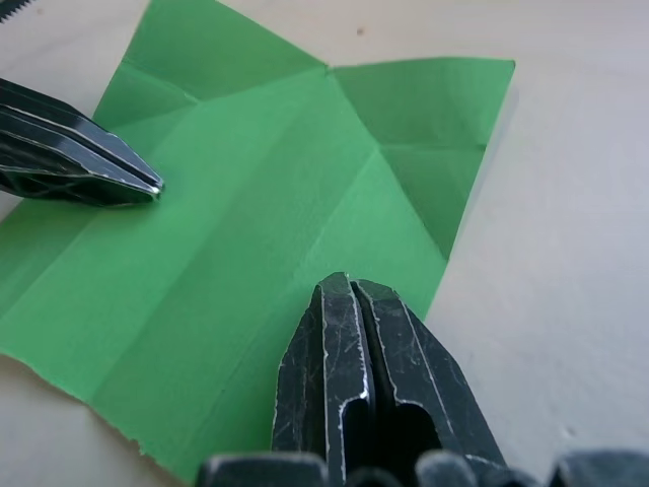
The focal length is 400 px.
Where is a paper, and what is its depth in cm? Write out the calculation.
Position in the image: (307, 169)
Opposite edges: (109, 421), (349, 68)
Apparent span = √((349 - 109)² + (421 - 68)²) = 427 px
Physical span ≈ 14.1 cm
Distance from the camera = focal length · physical span / apparent span = 400 · 14.1 / 427 = 13.2 cm
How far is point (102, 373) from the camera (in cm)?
10.4
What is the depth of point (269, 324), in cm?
10.5
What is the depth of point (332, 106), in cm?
14.6
